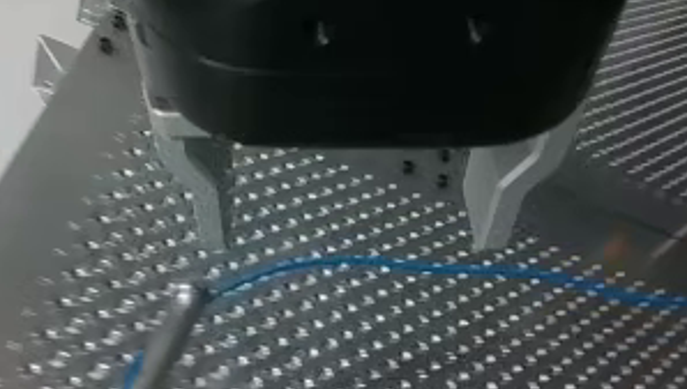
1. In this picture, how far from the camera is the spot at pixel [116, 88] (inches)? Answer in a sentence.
The z-distance from the camera to the spot at pixel [116, 88] is 18.5 in.
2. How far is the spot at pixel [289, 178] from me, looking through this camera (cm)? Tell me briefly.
The spot at pixel [289, 178] sits 48.6 cm from the camera.
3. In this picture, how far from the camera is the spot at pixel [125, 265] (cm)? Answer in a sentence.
The spot at pixel [125, 265] appears at a camera distance of 39.0 cm.
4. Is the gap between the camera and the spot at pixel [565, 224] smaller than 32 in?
Yes.
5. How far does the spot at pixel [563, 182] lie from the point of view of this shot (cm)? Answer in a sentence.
Measured from the camera, the spot at pixel [563, 182] is 62.1 cm away.
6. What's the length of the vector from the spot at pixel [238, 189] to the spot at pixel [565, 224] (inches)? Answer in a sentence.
The actual distance between the spot at pixel [238, 189] and the spot at pixel [565, 224] is close to 11.0 in.
